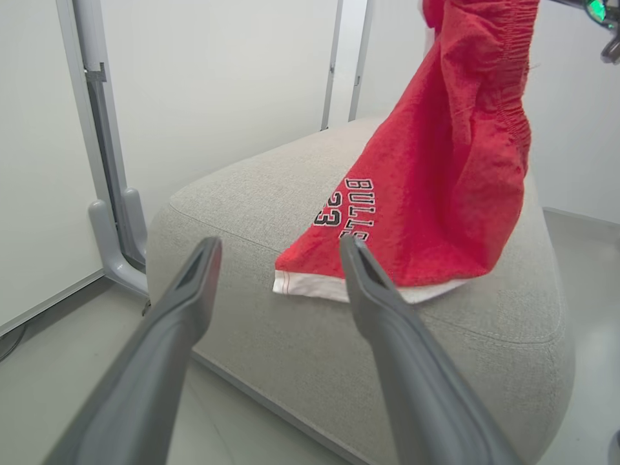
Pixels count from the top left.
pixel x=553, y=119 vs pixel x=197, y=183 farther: Pixel x=553, y=119.
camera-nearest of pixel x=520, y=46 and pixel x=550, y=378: Pixel x=520, y=46.
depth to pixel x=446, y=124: 28.7 centimeters.
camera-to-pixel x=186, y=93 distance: 74.4 centimeters.
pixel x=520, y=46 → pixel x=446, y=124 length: 7.7 centimeters.
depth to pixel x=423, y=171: 29.8 centimeters.
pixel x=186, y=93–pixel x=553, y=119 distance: 126.8 centimeters.
